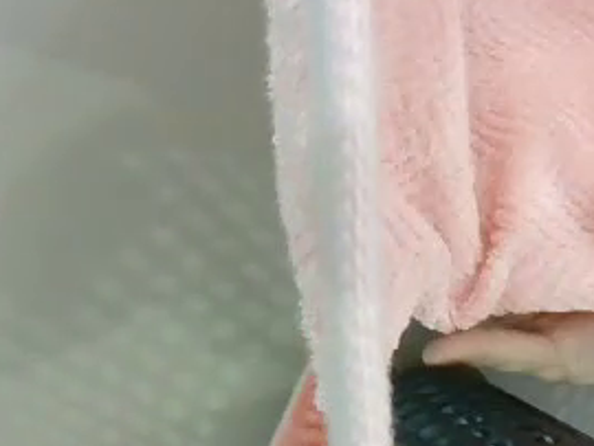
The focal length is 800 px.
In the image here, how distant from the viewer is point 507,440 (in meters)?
0.356

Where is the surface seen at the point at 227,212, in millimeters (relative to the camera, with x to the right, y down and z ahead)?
(-42, -7, 477)

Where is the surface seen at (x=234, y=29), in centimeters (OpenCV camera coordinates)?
(-3.7, -11.4, 45.8)

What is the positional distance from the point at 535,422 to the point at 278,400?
0.585 feet

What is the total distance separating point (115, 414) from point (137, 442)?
25 mm

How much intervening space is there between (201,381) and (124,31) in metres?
0.220

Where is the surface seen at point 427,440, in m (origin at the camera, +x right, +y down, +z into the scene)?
(0.066, 0.109, 0.387)

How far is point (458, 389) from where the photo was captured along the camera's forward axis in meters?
0.471

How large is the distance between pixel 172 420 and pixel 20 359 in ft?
0.344

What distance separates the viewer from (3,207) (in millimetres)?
452

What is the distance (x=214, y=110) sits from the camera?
1.525 feet

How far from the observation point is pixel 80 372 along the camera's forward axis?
47.8cm

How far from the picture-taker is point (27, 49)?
1.438 ft

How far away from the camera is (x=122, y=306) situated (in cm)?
47.6

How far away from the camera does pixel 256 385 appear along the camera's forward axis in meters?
0.501

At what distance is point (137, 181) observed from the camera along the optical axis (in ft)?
1.524
